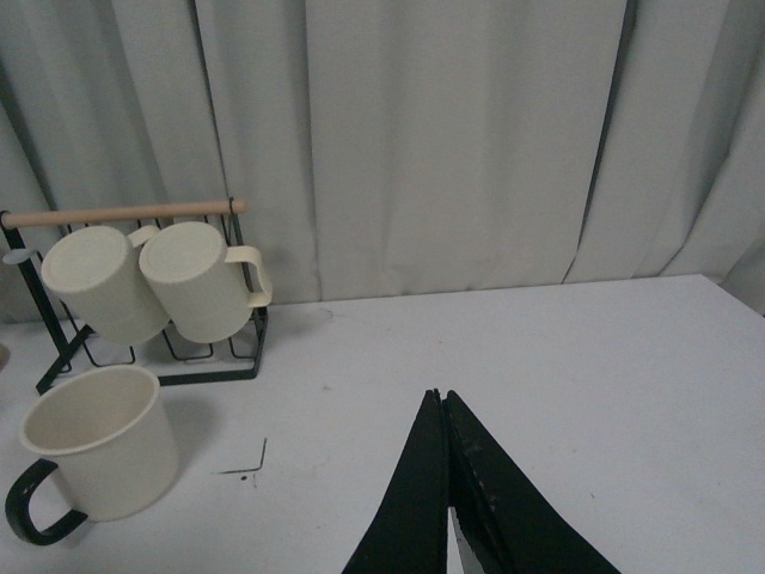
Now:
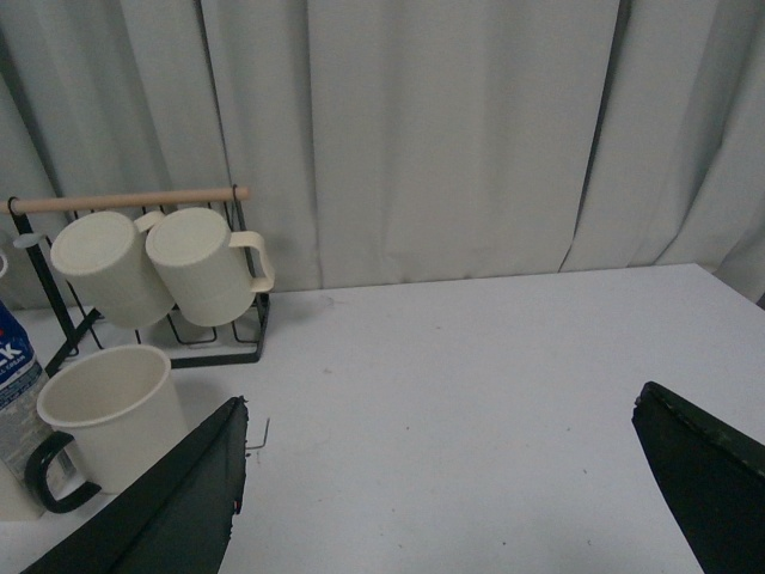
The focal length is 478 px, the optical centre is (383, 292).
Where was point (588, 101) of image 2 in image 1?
[593, 111]
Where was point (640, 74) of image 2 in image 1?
[645, 84]
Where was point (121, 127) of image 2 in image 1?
[115, 139]
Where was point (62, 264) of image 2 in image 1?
[53, 281]
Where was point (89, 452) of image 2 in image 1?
[74, 480]
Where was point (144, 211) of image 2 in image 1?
[139, 224]
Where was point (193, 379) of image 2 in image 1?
[188, 397]
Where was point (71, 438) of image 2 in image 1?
[55, 466]
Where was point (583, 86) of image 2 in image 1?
[588, 96]
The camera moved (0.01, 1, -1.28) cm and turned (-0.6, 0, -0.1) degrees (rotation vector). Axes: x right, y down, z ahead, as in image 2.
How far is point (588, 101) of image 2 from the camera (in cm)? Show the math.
In image 1: (593, 111)
Lens distortion: small
Without the rotation = (593, 111) rotated by (0.6, 0, 0.1) degrees = (594, 106)
Disparity in x = 594 - 588 = 6 px, too small to triangulate
Depth by eye ≈ 51.3 cm
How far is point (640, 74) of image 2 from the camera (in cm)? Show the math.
In image 1: (645, 84)
Lens distortion: small
Without the rotation = (645, 84) rotated by (0.6, 0, 0.1) degrees = (647, 78)
Disparity in x = 647 - 640 = 7 px, too small to triangulate
Depth by eye ≈ 49.9 cm
